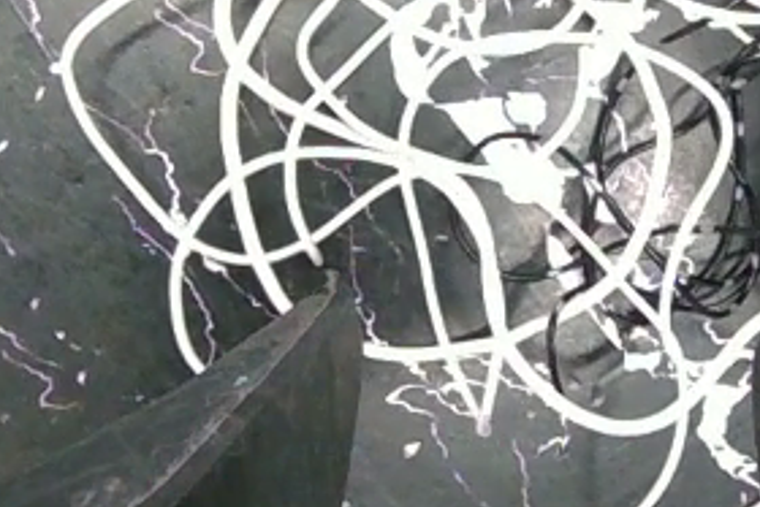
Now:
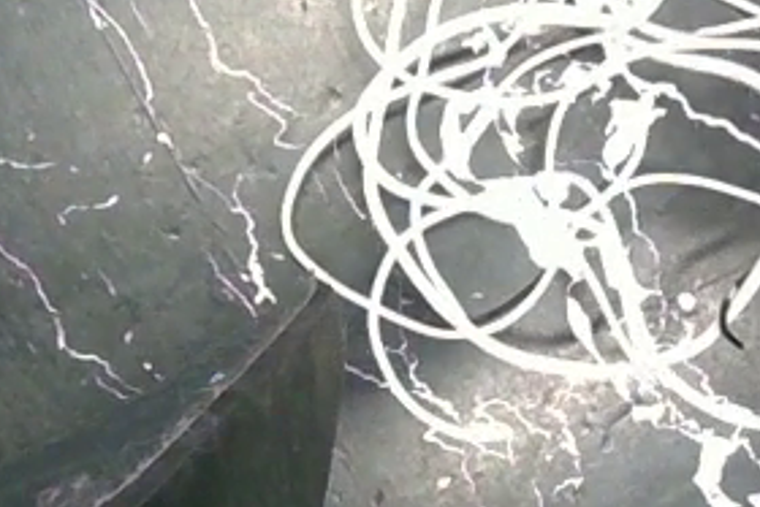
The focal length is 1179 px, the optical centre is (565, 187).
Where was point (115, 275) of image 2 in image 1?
[13, 233]
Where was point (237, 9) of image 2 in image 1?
out of view
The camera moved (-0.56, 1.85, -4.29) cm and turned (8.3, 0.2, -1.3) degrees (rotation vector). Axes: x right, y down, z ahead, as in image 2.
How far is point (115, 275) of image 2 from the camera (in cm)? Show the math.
In image 1: (13, 233)
Lens distortion: small
Corrected for the turn = (13, 233) rotated by (-8.3, -0.2, 1.3) degrees = (-4, 394)
Disparity in x = -4 - 115 = -119 px
Pixels from centre = -4 - 565 = -569 px
Depth = (focal length × move right - pixels from centre × move ahead) / disparity = (1179 × (-0.56) - (-569) × (-4.29)) / (-119) = (-660.24 - 2441.01) / (-119) = -3101.25 / (-119) = 26.1 cm
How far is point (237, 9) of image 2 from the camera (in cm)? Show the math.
In image 1: out of view, so can't triangulate
Depth by eye ≈ 26.4 cm
